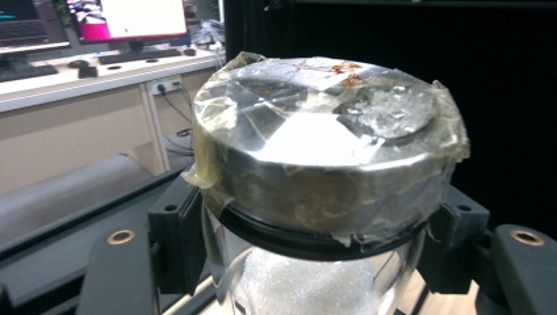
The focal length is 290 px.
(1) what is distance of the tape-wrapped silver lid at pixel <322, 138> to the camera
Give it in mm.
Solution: About 59 millimeters
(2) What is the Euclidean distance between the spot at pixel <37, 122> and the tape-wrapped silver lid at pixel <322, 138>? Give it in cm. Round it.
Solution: About 161 centimeters
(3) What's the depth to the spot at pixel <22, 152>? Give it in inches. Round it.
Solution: About 49 inches
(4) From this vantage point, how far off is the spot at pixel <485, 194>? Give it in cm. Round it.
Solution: About 101 centimeters
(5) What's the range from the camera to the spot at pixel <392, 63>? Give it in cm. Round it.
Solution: About 111 centimeters
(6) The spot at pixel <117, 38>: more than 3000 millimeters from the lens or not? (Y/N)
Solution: N
